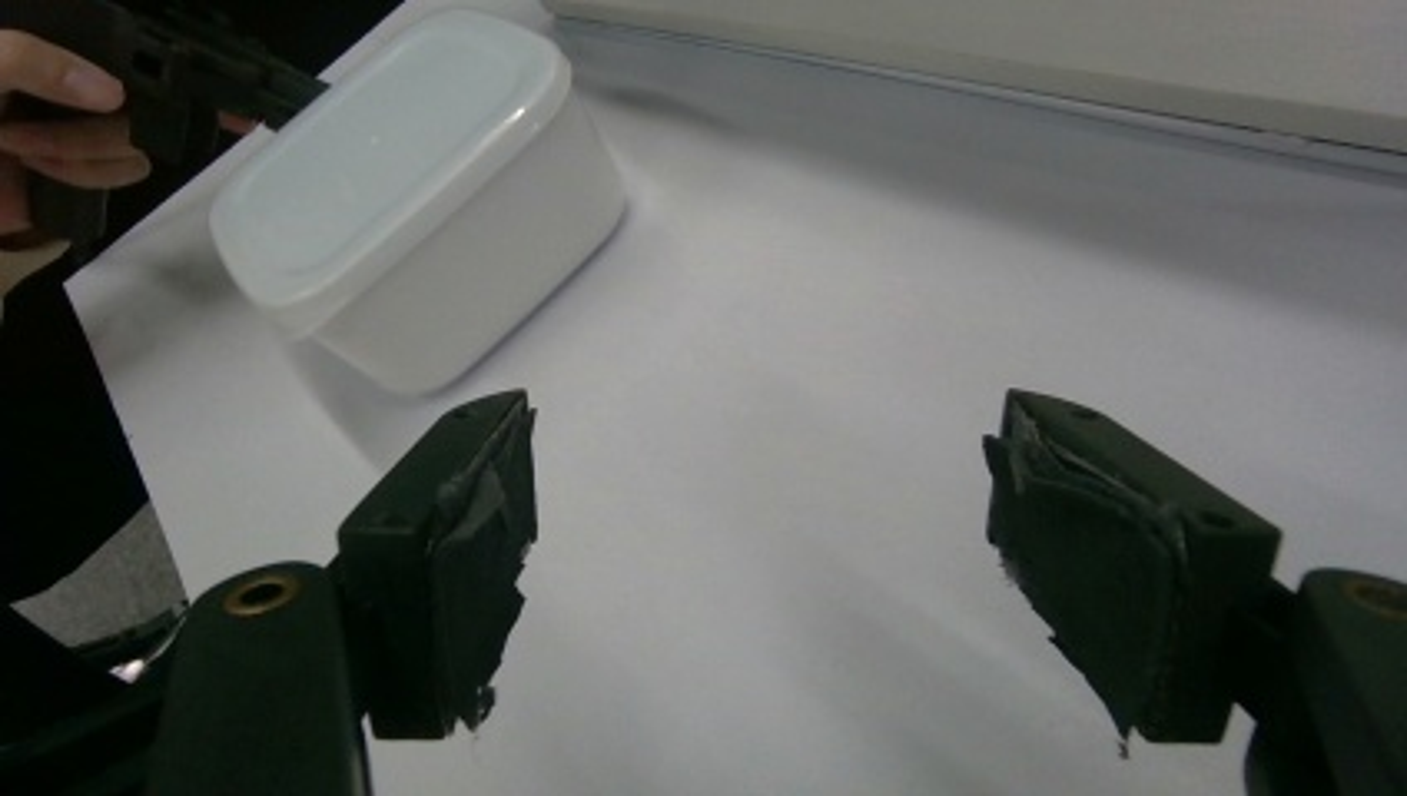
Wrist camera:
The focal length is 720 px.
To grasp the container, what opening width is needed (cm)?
Approximately 11.3 cm.
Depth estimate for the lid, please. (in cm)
Roughly 22.9 cm from the viewpoint.
